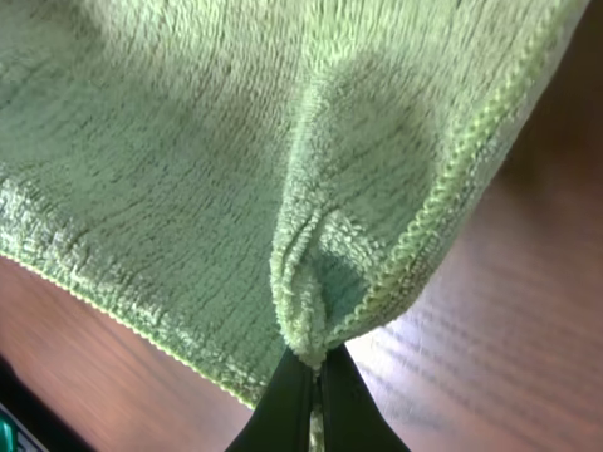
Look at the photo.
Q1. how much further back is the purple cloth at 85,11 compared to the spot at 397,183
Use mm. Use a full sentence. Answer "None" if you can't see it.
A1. None

Q2. Work out how far the cloth at 185,163 is from the camera's viewpoint. Use mm. Use a full sentence. Answer "None" if you can't see it.
A2. In camera coordinates, the cloth at 185,163 has a depth of 155 mm.

